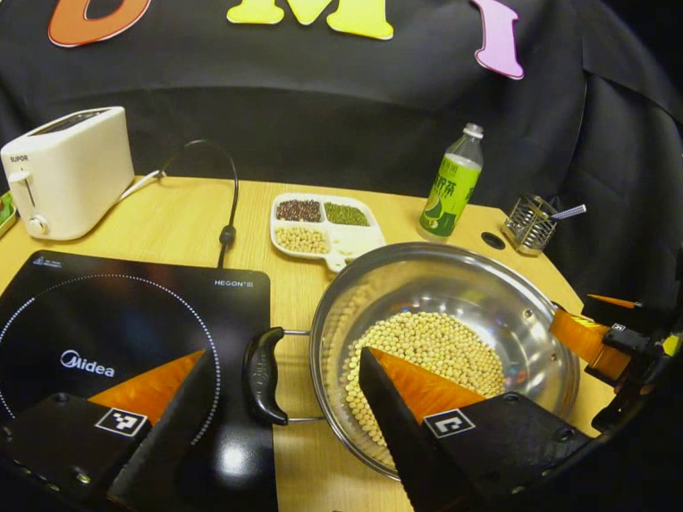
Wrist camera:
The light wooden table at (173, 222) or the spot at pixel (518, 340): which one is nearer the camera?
Should be the spot at pixel (518, 340).
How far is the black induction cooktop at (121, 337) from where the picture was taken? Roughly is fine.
Close to 15 cm.
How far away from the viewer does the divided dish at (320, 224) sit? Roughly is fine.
About 37 cm from the camera.
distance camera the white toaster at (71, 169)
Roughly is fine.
20 cm from the camera.
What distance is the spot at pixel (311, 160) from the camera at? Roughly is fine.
56 cm or so.
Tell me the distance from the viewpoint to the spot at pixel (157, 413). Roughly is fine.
Somewhere near 7 cm.
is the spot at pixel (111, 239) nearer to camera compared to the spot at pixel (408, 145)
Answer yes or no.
Yes
